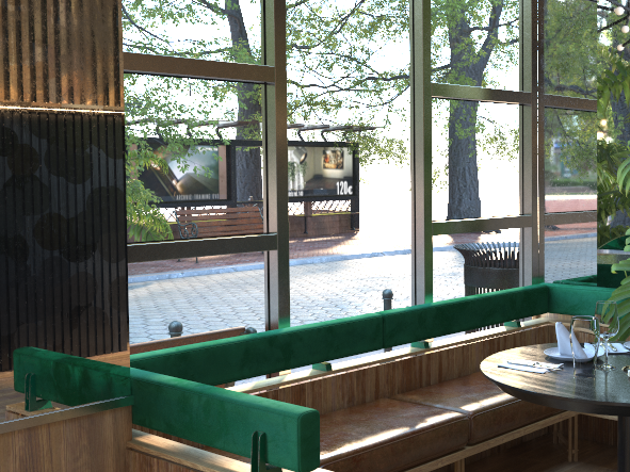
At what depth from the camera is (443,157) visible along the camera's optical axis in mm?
4851

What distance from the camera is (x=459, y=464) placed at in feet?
13.1

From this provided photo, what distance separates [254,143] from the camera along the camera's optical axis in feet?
13.0

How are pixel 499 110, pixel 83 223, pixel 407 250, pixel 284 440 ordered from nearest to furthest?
pixel 284 440, pixel 83 223, pixel 407 250, pixel 499 110

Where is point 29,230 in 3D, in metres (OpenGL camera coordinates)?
(-0.83, 0.02, -2.83)

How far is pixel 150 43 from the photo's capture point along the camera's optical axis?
3.60m

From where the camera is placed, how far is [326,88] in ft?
13.9

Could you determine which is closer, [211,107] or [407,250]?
[211,107]

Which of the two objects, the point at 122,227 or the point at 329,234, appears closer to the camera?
the point at 122,227

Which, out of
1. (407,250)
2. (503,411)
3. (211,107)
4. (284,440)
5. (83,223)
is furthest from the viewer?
(407,250)

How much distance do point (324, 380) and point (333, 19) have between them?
5.27ft

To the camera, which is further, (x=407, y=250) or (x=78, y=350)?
(x=407, y=250)

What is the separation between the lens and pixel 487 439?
407 centimetres

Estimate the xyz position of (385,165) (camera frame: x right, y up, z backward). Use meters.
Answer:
(0.34, 0.34, -4.54)

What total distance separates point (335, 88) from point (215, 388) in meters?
1.86

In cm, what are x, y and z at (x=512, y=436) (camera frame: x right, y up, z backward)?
(88, -89, -418)

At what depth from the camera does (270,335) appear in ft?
12.5

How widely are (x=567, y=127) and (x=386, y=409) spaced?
2.11 metres

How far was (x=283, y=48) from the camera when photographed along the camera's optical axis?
3.98 metres

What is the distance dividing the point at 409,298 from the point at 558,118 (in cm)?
143

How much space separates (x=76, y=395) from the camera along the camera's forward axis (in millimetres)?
2957

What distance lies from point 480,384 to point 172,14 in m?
2.19

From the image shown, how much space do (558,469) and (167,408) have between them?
2.44m
